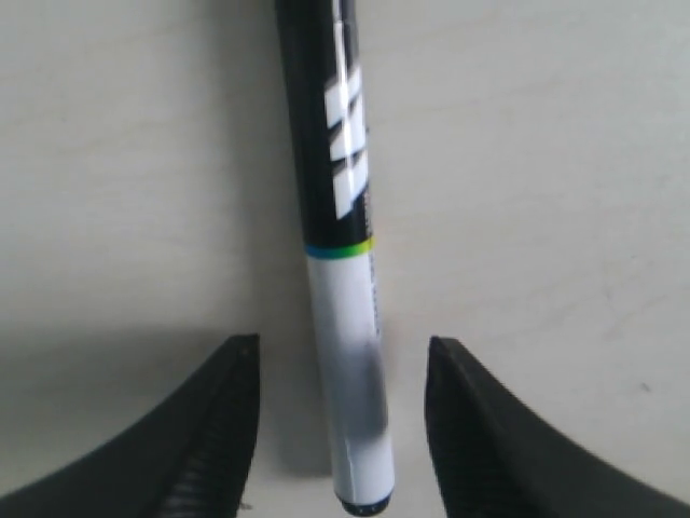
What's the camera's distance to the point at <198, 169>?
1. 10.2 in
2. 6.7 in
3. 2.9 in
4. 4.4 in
4. 4.4 in
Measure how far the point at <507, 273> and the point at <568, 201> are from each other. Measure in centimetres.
2.1 cm
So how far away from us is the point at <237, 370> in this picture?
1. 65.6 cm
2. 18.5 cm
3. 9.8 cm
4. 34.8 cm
3. 9.8 cm
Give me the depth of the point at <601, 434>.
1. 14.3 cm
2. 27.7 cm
1. 14.3 cm
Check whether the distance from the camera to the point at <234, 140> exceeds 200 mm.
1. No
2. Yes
1. No
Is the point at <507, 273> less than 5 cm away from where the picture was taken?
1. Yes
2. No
2. No
